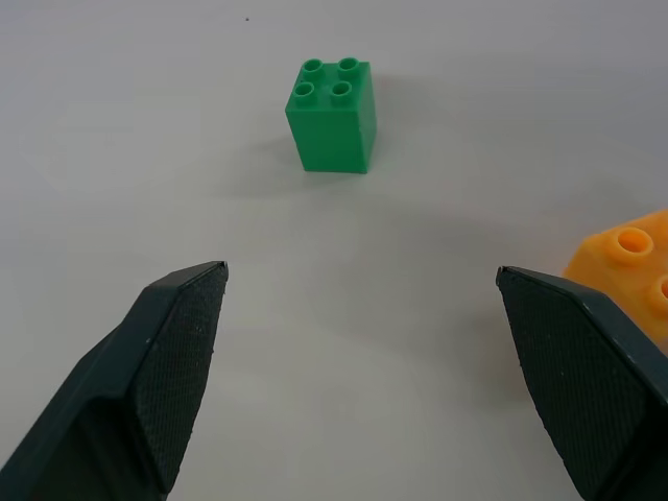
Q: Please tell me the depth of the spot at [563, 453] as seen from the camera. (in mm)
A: around 74mm
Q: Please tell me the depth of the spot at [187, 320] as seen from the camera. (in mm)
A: around 76mm
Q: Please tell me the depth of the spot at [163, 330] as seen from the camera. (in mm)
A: around 66mm
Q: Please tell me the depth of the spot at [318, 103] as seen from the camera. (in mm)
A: around 178mm
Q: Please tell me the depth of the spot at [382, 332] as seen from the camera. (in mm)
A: around 142mm
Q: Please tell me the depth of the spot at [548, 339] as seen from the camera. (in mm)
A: around 80mm
